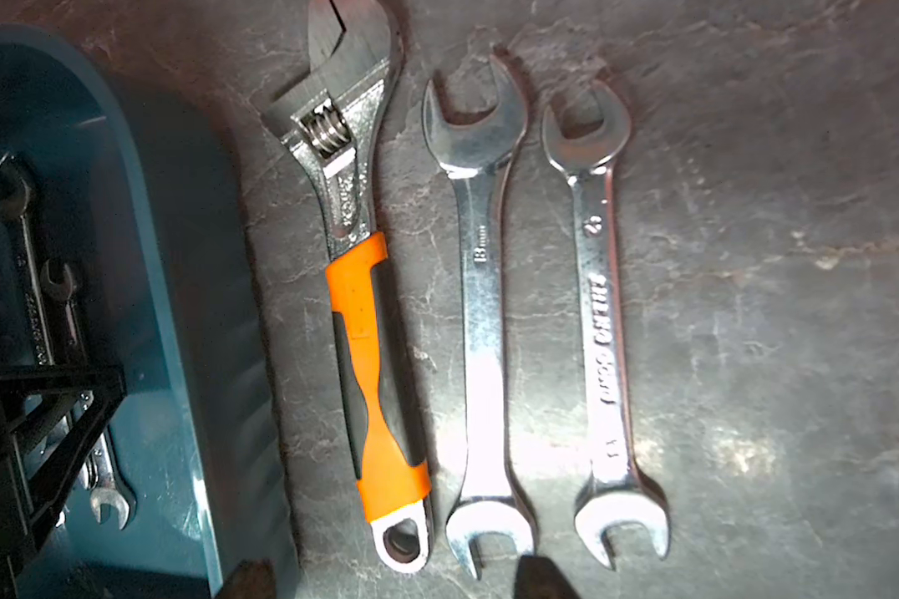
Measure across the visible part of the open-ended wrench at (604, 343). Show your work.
True span ~ 12.2 cm
Edges: (585, 133), (621, 524)
Span in the image = sqrt((621 - 585)**2 + (524 - 133)**2) = 393 px
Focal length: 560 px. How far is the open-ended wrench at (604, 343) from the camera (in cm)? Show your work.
Depth = focal length * true span / span in the image = 560 * 12.2 / 393 = 17.4 cm
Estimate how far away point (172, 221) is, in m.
0.170
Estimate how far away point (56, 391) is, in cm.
22.1
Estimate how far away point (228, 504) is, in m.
0.182
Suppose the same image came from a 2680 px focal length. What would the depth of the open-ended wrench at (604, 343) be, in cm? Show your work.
Depth = focal length * true span / span in the image = 2680 * 12.2 / 393 = 83.2 cm
